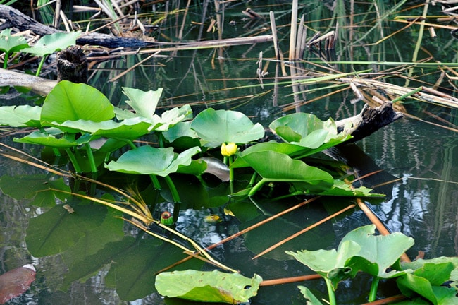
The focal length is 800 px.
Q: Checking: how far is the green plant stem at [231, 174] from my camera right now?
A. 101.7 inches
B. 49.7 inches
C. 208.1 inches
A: A. 101.7 inches
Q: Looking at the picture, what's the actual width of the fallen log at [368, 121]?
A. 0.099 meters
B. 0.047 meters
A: A. 0.099 meters
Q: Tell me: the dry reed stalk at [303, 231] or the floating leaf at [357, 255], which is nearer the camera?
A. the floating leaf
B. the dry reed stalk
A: A. the floating leaf
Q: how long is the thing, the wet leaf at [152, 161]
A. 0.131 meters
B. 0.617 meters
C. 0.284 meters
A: C. 0.284 meters
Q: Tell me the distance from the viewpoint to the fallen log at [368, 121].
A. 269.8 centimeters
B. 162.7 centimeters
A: A. 269.8 centimeters
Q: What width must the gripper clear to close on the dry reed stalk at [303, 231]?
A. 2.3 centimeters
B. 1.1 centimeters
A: B. 1.1 centimeters
